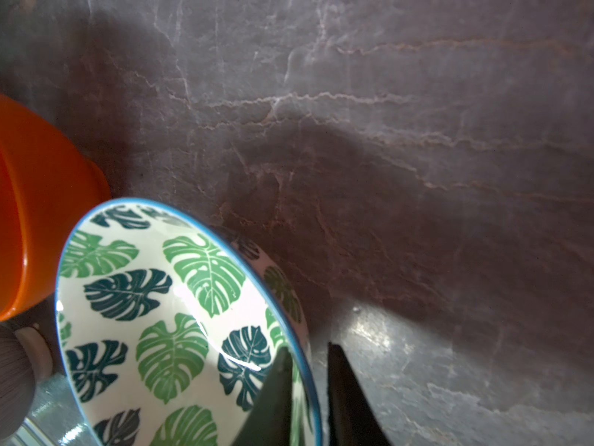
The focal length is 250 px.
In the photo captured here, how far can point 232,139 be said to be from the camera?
13.0cm

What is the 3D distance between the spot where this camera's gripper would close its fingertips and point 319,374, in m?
0.04

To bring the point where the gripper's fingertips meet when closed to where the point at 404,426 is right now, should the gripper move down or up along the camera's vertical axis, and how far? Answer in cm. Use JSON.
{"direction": "down", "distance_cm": 4.1}

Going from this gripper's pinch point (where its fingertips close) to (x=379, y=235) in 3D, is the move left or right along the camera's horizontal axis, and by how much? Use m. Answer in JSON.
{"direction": "right", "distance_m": 0.033}

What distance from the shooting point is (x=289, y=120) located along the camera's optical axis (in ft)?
0.39

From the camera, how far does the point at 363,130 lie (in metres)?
0.11

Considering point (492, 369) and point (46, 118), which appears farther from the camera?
point (46, 118)

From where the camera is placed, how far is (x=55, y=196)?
122 mm

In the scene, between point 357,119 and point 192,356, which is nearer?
point 357,119

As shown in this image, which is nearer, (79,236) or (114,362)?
(79,236)

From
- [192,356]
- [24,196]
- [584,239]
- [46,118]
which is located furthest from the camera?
[46,118]

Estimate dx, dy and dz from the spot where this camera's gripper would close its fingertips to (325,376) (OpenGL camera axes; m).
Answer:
(0.011, -0.025, -0.035)

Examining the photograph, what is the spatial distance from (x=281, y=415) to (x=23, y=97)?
10.76 inches

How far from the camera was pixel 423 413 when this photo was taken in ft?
0.38

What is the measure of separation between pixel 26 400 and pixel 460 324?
0.32 m

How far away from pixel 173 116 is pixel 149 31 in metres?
0.04

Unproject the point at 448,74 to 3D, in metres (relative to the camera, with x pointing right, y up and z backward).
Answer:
(0.058, 0.052, -0.092)

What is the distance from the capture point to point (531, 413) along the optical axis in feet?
0.32

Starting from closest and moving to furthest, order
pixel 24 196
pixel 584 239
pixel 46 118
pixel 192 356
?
pixel 584 239 → pixel 24 196 → pixel 192 356 → pixel 46 118

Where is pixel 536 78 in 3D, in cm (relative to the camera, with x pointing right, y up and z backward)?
(8.3, 4.6, -8.2)

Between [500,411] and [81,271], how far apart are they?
18.6 centimetres

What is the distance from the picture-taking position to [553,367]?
0.304ft

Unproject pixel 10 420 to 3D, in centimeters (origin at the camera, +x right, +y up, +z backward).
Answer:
(-21.6, -13.9, -19.9)

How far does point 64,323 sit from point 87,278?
0.84 inches

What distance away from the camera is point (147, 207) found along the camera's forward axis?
0.281ft

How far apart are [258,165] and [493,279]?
11.2cm

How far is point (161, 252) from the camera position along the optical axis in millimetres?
126
